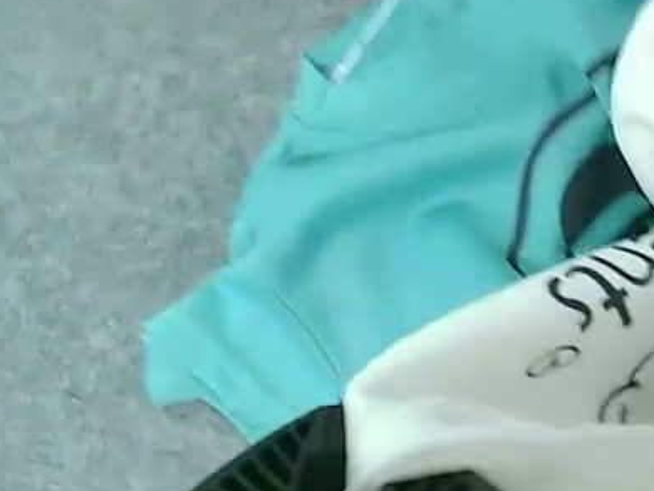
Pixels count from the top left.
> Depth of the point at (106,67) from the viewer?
About 14.1 in.
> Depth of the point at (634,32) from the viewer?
About 8.8 in.
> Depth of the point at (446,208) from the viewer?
About 9.7 in.
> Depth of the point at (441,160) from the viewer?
About 9.7 in.
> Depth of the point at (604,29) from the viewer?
About 9.1 in.
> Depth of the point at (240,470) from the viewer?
About 4.4 in.
